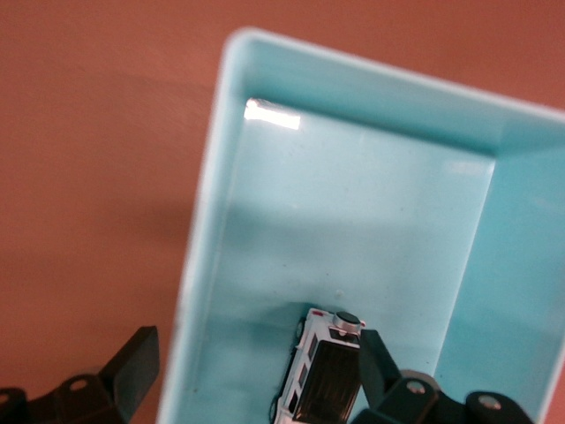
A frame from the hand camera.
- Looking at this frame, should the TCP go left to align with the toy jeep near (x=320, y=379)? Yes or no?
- No
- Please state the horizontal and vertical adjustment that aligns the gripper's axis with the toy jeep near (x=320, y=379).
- Right 1 in, down 3 in
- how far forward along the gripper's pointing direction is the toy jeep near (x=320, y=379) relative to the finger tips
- Roughly 3 in
